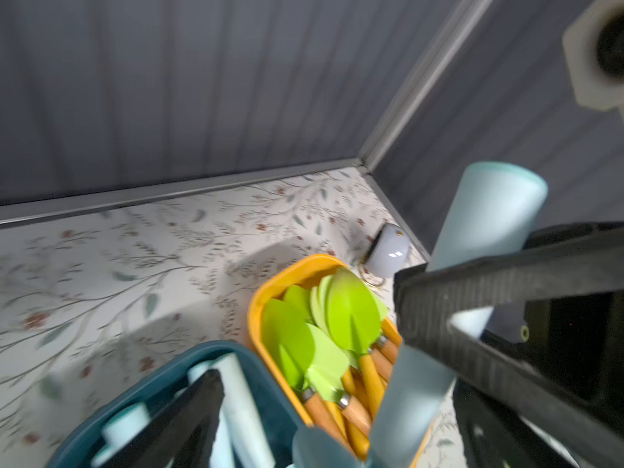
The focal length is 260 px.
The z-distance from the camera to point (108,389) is 10.6 inches.
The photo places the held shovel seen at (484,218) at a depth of 2.6 inches.
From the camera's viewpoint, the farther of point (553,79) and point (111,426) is point (553,79).
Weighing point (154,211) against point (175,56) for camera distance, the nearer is point (175,56).
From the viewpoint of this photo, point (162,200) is 16.0 inches away.
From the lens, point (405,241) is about 16.1 inches away.
